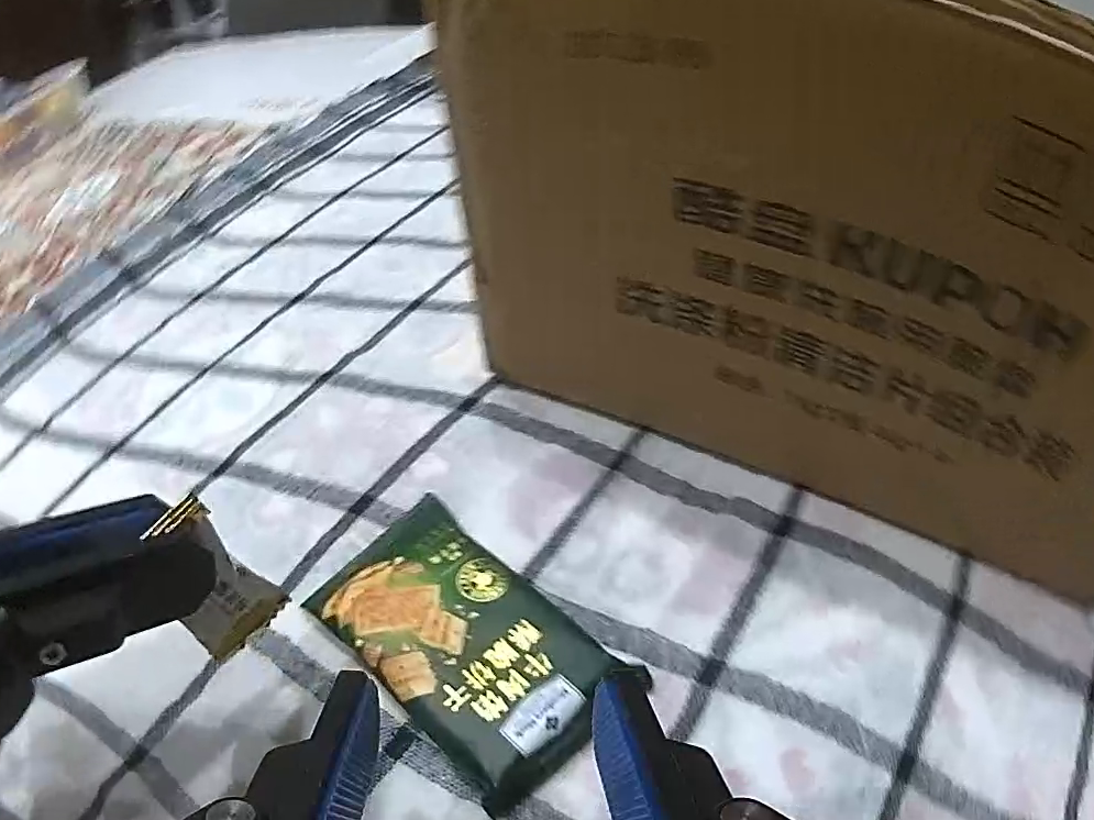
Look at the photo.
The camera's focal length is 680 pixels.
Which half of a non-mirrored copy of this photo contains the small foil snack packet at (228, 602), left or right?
left
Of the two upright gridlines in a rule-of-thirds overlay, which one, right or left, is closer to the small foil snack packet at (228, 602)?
left
